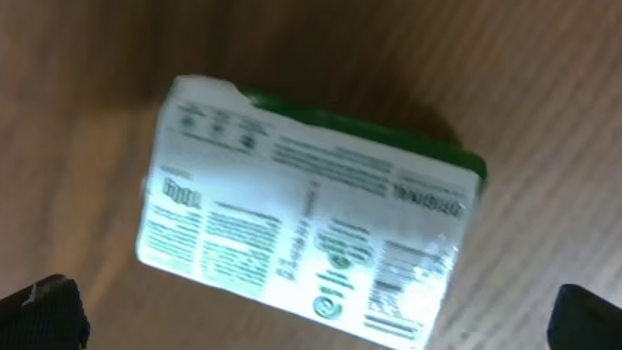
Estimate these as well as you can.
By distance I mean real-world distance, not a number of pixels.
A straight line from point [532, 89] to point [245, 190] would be 85 mm long.
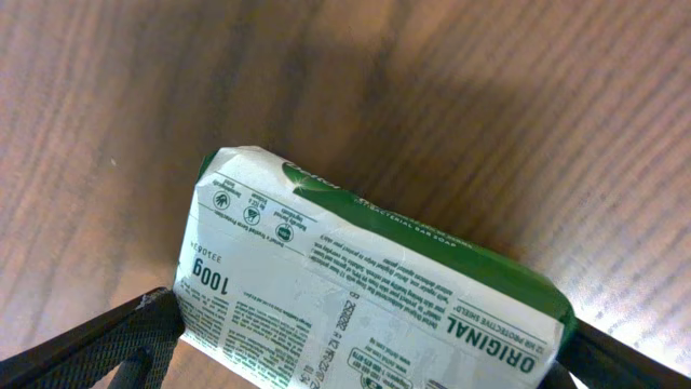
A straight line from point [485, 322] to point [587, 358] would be 19 mm long.
